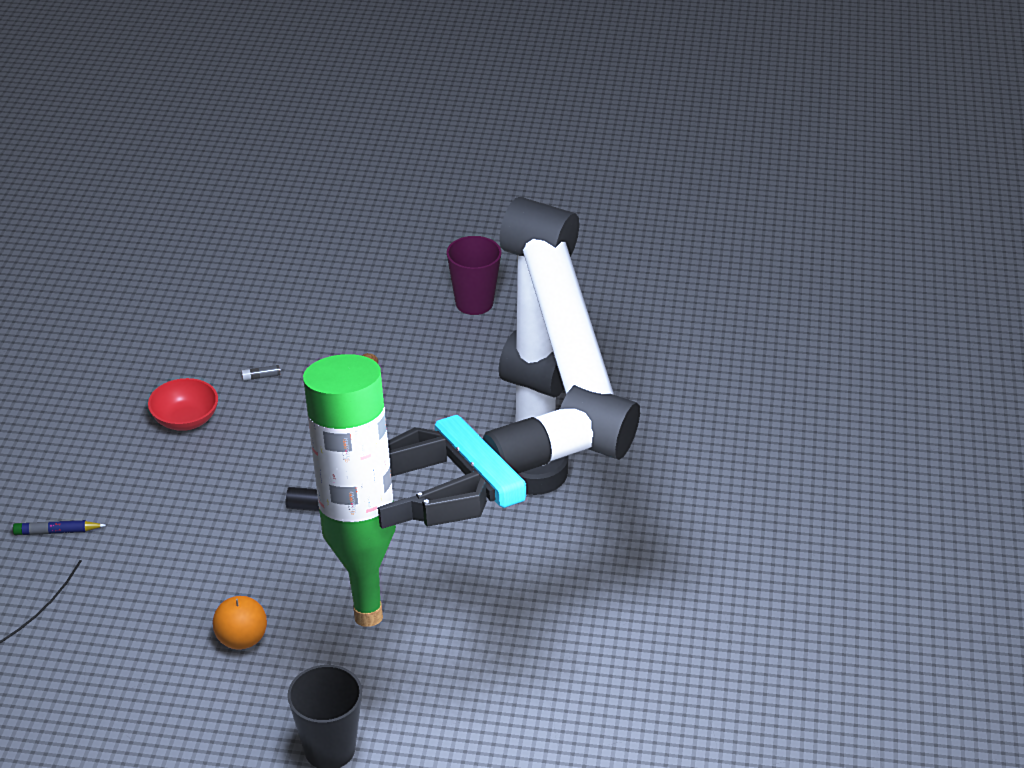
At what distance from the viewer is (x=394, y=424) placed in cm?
248.0

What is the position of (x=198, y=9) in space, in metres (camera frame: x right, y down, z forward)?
(-0.541, -0.647, 3.288)

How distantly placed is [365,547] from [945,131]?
148.2 centimetres

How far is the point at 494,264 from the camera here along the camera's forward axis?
2.598 metres

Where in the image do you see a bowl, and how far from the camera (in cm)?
[183, 403], 250.2 cm

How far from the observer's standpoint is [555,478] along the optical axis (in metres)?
2.370

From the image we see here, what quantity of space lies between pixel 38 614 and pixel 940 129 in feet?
5.291

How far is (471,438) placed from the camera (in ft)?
6.584

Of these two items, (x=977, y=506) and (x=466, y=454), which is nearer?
(x=466, y=454)

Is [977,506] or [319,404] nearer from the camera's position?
[319,404]

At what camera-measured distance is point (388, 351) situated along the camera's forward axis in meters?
2.593

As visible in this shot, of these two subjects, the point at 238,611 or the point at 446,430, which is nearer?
the point at 446,430

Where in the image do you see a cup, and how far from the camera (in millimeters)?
(326, 714), 2082 millimeters

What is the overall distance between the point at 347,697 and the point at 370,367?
403 mm

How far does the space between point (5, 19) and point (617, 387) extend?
1389 mm

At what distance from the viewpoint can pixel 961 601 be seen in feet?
7.381

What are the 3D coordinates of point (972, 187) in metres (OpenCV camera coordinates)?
(0.701, -0.299, 2.896)

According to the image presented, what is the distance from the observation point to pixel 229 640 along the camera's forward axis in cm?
215.6

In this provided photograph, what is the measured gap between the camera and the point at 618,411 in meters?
2.014
